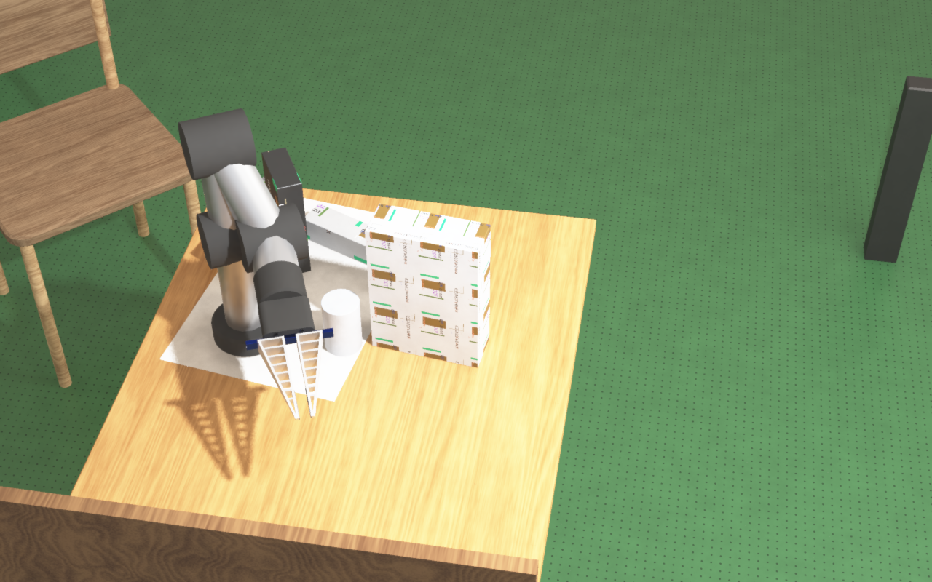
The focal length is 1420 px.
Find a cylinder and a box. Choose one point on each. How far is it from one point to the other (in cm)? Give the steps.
Cylinder: pixel (342, 321), depth ≈ 204.8 cm
Box: pixel (429, 284), depth ≈ 199.2 cm
Offset in the image plane ≈ 13.8 cm
Depth offset = 204.8 − 199.2 = 5.6 cm
Total distance = √(offset in the image plane² + depth offset²) = √(13.8² + 5.6²) = 14.9 cm
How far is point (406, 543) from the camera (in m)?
1.568
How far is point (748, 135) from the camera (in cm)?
395.7
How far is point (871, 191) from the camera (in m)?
3.775
